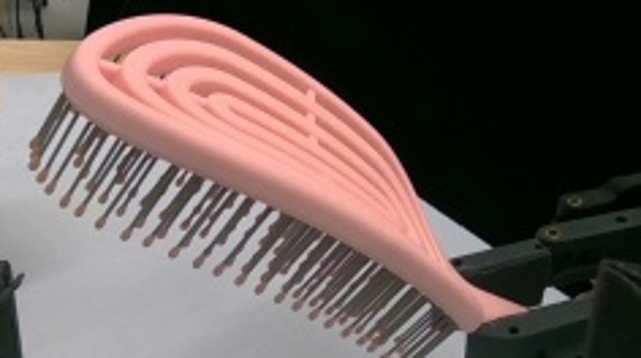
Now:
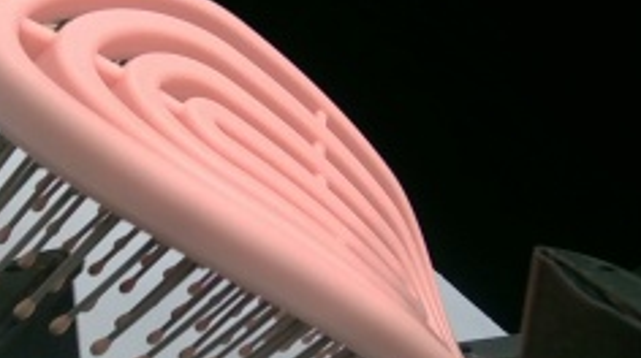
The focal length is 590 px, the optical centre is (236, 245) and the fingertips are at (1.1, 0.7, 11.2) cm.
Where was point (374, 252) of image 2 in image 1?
[359, 187]
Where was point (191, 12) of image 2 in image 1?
[206, 34]
